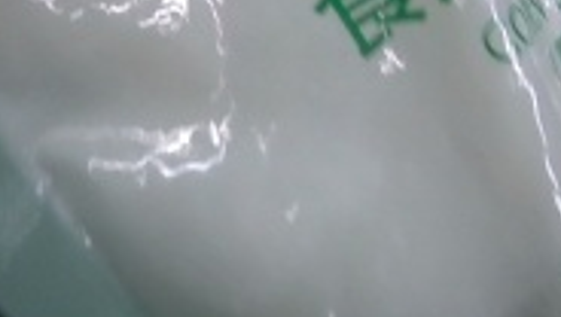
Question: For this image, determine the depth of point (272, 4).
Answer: 3.3 inches.

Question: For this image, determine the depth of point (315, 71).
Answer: 3.3 inches.

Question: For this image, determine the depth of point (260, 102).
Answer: 3.3 inches.

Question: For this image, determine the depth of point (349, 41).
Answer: 3.3 inches.

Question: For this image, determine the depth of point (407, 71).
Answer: 3.3 inches.

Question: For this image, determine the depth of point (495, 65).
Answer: 3.2 inches.

